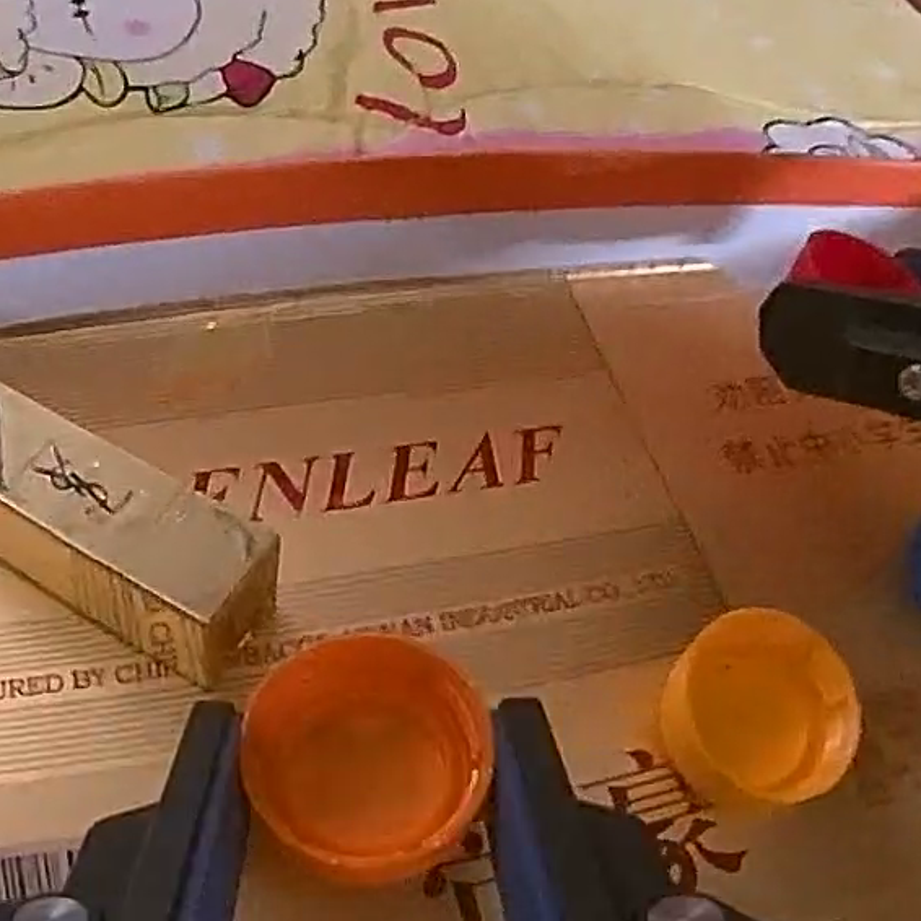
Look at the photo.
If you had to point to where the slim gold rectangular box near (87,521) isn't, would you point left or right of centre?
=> Right
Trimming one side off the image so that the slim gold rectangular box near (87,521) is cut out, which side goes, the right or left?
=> Left
